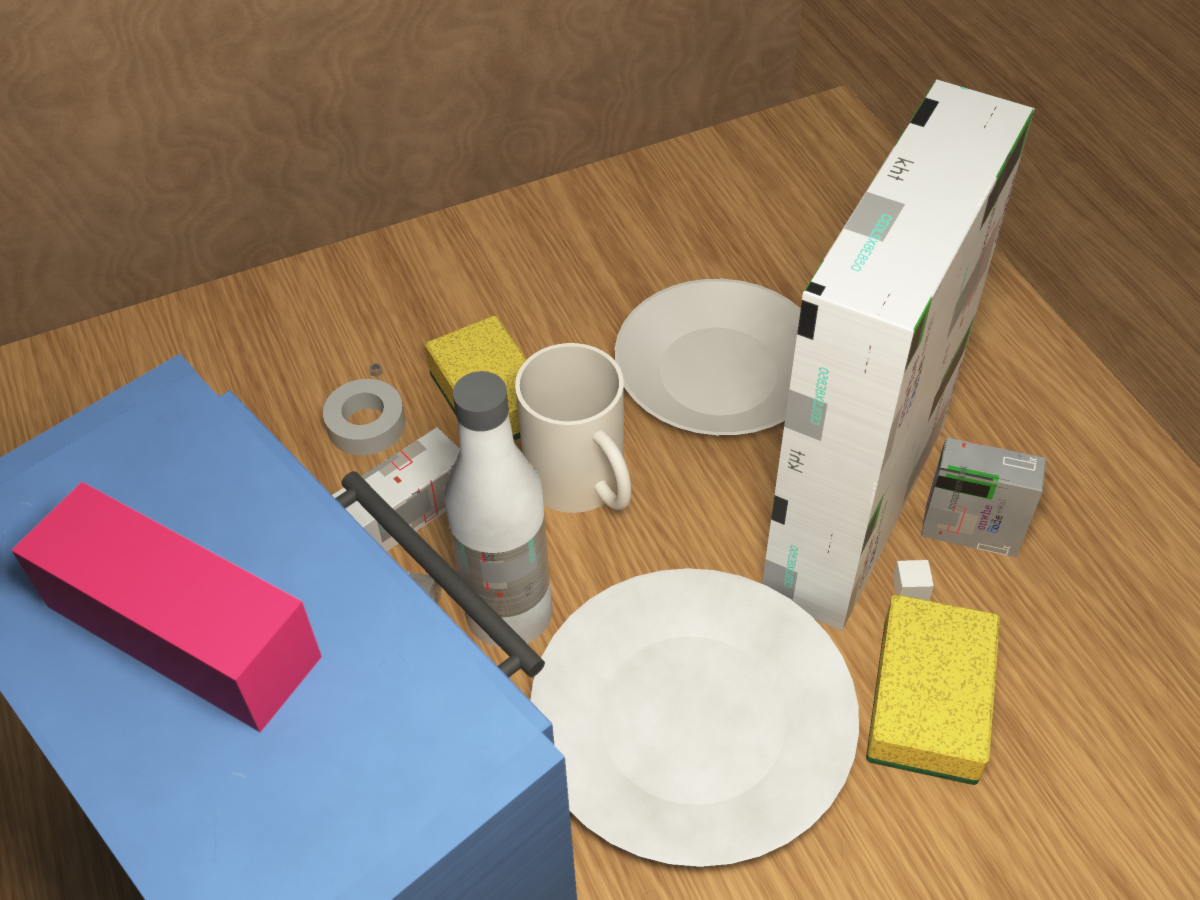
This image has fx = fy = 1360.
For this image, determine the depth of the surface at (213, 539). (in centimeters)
Around 63.7 cm.

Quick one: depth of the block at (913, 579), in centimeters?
Around 92.2 cm.

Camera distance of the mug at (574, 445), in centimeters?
Around 92.6 cm.

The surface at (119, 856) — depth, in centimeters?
Around 54.3 cm.

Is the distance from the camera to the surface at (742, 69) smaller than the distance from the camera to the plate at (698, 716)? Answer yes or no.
No.

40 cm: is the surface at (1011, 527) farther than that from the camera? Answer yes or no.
Yes.

